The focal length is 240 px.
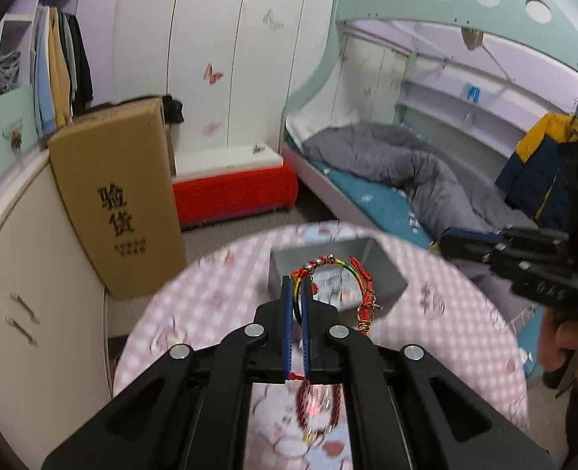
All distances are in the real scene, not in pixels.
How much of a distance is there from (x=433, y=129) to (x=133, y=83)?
2.210 meters

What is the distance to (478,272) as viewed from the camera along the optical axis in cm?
61.4

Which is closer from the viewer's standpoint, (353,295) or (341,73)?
(353,295)

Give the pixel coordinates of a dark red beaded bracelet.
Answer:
(319, 409)

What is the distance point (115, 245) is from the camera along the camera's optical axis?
79.1 centimetres

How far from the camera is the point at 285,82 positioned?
134.9 cm

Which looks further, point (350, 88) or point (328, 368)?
point (350, 88)

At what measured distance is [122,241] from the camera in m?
0.802

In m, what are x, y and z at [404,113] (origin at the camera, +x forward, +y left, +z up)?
(1.855, -1.078, 1.123)

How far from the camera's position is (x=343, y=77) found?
1471 mm

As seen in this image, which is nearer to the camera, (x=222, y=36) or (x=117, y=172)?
(x=117, y=172)

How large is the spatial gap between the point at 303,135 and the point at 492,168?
139.7 cm

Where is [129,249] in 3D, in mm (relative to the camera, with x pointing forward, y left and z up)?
(837, 657, -65)

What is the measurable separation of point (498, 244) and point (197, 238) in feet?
4.599

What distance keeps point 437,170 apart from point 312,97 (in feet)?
3.327

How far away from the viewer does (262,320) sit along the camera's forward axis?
9.1 cm

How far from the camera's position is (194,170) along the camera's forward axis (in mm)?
1207

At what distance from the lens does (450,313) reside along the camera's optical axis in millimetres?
293
